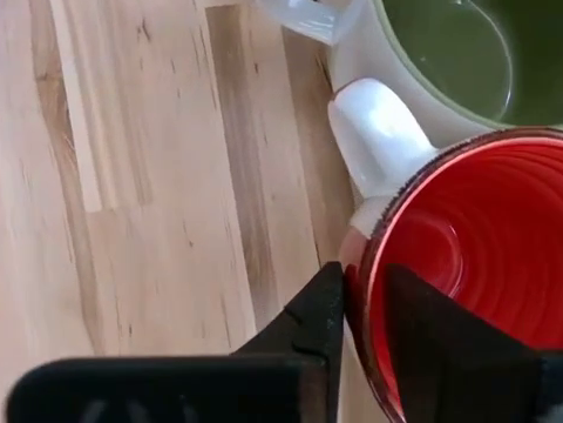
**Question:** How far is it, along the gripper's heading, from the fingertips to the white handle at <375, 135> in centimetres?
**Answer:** 1.1cm or so.

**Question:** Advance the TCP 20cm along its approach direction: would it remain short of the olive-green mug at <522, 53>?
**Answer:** No.

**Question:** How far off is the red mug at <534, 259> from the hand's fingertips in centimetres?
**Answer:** That's about 6.3cm.

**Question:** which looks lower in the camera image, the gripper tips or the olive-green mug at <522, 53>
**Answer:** In the camera image, the gripper tips appear lower than the olive-green mug at <522, 53>.

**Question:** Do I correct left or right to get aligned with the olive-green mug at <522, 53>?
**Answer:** Right, as far as I can tell.

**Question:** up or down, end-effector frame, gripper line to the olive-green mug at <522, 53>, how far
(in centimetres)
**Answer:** Looks like 6.4cm up.

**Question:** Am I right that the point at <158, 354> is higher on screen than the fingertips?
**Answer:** No.

